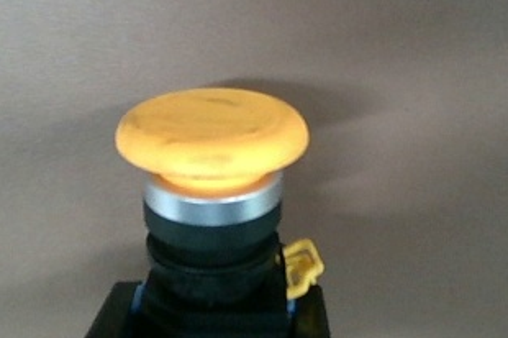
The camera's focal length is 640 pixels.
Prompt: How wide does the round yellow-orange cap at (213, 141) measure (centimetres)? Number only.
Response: 3.7

